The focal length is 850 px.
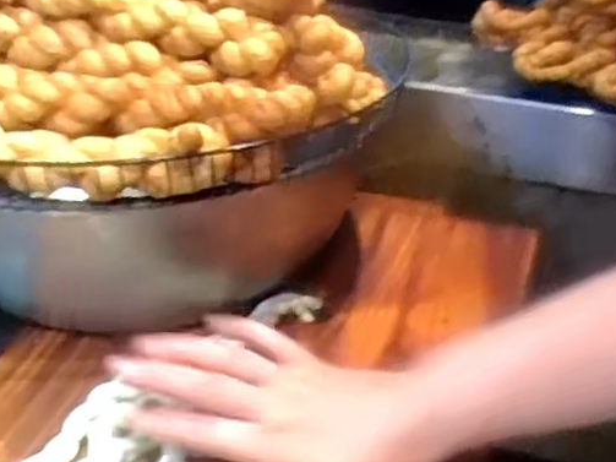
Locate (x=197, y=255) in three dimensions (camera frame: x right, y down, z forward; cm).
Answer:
(-7.1, 1.6, 56.7)

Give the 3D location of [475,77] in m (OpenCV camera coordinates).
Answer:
(0.183, -0.167, 0.910)

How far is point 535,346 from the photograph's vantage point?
45.3 cm

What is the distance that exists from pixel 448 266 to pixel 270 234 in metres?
0.183

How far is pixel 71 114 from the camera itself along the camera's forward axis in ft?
1.630

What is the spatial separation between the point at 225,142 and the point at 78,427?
19.1 cm

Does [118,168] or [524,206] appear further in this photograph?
[524,206]

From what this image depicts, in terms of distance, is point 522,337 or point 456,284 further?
point 456,284

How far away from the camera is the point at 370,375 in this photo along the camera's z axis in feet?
1.588

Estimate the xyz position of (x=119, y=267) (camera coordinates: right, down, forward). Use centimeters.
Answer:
(-11.8, 2.3, 55.6)

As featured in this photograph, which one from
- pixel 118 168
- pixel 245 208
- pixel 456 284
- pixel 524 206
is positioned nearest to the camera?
pixel 118 168

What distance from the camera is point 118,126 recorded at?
49.3 cm

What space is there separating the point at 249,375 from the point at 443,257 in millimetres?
271

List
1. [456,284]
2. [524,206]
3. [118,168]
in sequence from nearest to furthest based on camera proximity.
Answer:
[118,168], [456,284], [524,206]

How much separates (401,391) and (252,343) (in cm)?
9.0

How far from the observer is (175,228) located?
541 millimetres

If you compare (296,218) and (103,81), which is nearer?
(103,81)

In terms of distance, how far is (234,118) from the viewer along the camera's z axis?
474 mm

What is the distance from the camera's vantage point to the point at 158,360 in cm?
47.6

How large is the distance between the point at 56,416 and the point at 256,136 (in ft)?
0.704

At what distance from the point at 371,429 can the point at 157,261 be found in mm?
186

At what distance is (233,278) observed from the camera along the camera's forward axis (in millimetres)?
594

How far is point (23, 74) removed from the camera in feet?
1.663
